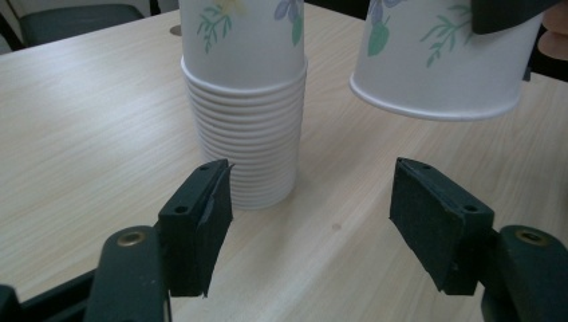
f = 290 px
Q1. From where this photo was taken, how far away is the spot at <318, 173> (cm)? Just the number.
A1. 24.5

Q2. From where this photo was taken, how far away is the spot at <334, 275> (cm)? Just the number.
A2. 18.4

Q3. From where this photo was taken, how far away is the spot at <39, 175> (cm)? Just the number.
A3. 22.9

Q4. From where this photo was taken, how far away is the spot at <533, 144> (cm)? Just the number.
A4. 28.9

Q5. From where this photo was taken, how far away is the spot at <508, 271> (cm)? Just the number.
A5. 5.8

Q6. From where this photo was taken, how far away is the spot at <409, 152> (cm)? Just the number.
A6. 27.0

